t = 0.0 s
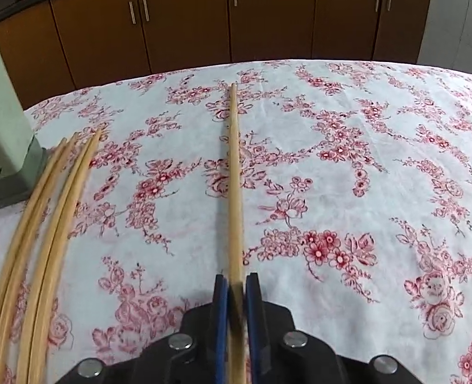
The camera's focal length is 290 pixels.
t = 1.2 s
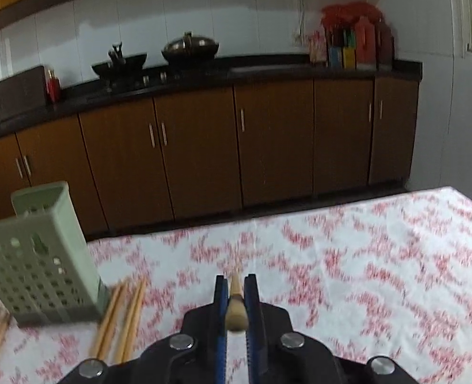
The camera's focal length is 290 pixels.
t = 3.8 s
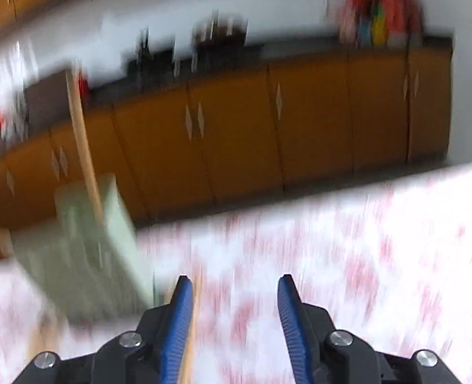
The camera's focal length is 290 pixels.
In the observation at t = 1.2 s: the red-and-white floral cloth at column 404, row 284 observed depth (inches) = 11.2
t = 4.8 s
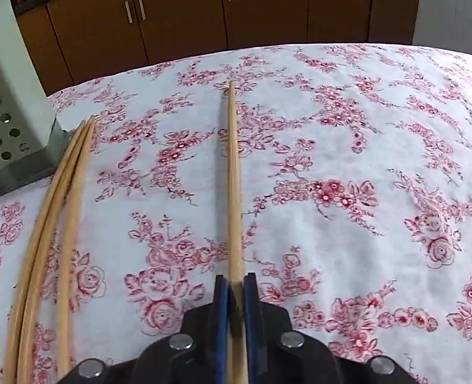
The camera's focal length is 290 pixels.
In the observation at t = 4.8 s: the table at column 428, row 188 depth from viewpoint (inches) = 6.1
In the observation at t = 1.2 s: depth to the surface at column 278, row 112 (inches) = 54.3
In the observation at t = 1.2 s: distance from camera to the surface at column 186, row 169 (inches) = 55.8
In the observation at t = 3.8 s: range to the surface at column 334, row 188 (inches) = 61.4
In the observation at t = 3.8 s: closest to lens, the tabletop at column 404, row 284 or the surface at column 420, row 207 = tabletop at column 404, row 284
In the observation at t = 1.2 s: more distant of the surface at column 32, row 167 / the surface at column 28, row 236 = surface at column 32, row 167
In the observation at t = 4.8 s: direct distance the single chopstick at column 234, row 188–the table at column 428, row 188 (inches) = 4.8
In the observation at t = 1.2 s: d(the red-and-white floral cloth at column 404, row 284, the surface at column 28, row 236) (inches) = 15.4
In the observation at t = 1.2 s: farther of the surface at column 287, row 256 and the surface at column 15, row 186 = surface at column 15, row 186
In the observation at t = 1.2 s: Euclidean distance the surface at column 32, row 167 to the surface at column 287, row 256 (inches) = 55.9
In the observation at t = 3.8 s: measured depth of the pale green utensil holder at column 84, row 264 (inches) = 9.3
